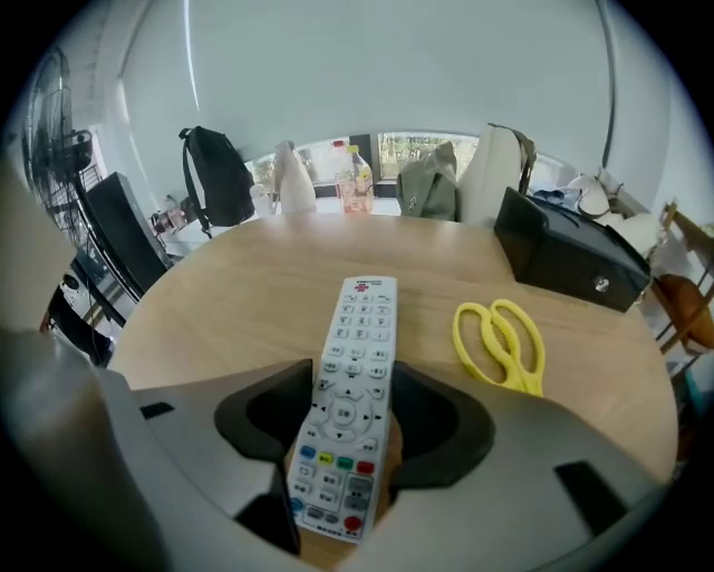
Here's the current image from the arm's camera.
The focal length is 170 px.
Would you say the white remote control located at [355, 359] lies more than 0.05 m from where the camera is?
yes
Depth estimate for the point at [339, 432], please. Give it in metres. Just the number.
0.075
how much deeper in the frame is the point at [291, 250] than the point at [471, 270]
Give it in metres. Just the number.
0.077
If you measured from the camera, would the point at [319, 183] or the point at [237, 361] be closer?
point at [237, 361]
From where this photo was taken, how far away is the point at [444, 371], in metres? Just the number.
0.110
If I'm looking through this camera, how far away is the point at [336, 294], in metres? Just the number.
0.180
